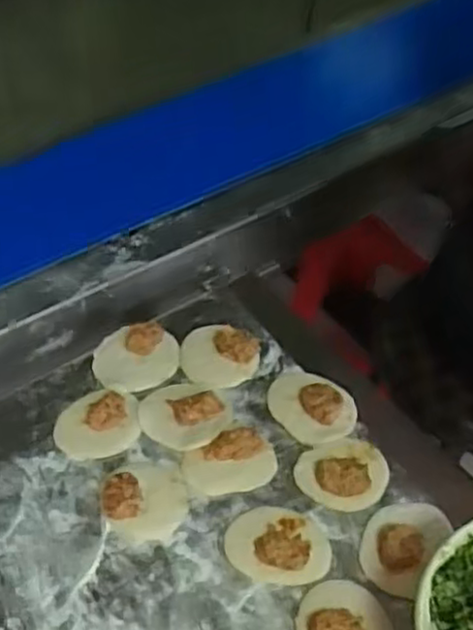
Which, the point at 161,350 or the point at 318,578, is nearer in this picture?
the point at 318,578

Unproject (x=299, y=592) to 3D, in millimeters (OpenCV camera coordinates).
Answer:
(59, 254, 642)

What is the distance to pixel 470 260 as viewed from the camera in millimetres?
948

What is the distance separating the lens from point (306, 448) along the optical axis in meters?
0.744

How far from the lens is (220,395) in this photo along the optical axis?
769 millimetres

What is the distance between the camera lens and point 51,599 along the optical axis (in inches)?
24.64

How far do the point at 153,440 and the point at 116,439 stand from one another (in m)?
0.040

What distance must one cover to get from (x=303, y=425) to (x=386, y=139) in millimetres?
454

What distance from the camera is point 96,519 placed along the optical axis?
2.246 feet

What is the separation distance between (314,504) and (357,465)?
56 mm

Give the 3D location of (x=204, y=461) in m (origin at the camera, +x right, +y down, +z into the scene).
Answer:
(-0.033, 0.150, 0.727)

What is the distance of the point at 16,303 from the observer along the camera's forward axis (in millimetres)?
822

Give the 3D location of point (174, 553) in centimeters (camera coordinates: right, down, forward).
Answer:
(-5.8, 22.8, 66.3)

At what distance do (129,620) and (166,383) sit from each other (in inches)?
10.68

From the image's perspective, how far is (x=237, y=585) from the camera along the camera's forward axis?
64.0 cm

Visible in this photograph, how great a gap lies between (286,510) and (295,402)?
12.6 cm

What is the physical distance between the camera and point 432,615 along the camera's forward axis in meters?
0.568

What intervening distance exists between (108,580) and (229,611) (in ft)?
0.386

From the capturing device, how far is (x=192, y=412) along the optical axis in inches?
29.60

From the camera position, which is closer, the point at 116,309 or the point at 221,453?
the point at 221,453

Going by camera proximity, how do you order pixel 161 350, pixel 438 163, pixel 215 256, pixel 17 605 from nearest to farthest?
pixel 17 605
pixel 161 350
pixel 215 256
pixel 438 163

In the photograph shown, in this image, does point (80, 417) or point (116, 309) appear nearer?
point (80, 417)

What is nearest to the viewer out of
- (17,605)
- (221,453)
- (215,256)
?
(17,605)
